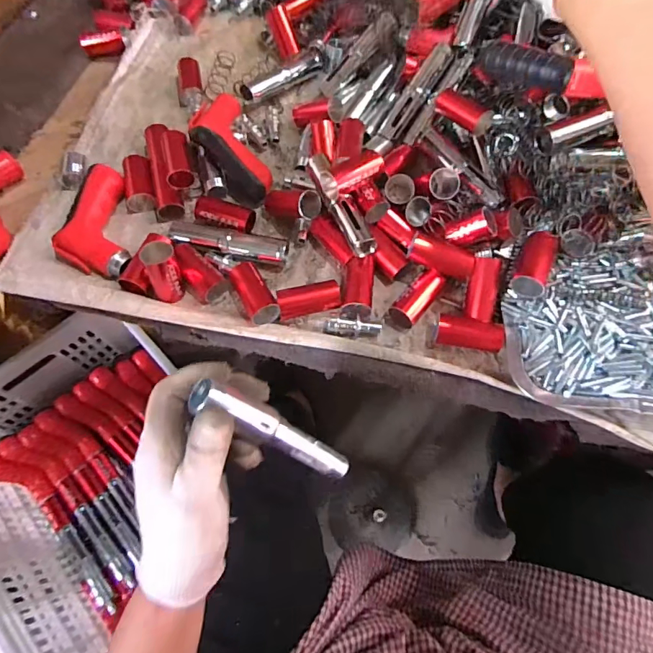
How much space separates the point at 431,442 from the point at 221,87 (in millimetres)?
800

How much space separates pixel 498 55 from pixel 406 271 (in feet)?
0.773

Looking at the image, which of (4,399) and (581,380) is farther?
(4,399)

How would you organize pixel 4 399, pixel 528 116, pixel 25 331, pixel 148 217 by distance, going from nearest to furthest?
pixel 528 116, pixel 148 217, pixel 4 399, pixel 25 331

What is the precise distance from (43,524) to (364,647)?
66.2cm

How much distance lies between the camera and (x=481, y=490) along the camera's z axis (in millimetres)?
941

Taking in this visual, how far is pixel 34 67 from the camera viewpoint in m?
0.577

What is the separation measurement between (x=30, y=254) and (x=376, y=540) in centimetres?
76.7

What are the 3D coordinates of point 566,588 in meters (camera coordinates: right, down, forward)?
(0.244, 0.264, 0.475)

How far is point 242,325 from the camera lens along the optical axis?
1.417ft

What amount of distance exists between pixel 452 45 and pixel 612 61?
0.305 metres

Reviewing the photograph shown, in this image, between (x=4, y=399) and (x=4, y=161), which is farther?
(x=4, y=399)

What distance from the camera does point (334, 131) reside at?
0.495m

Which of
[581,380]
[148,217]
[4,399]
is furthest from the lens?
[4,399]

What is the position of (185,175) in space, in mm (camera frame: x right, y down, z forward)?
(-152, -164, 460)

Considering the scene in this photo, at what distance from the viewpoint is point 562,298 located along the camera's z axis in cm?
42.1

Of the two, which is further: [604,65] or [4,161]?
[4,161]

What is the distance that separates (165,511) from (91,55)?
0.630 metres

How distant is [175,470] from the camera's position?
28.1cm

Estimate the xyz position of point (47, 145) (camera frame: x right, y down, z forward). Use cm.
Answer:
(-34.8, -22.8, 53.2)

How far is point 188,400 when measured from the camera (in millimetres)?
295

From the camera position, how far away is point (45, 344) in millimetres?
752

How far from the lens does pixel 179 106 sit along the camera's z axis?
0.558 m
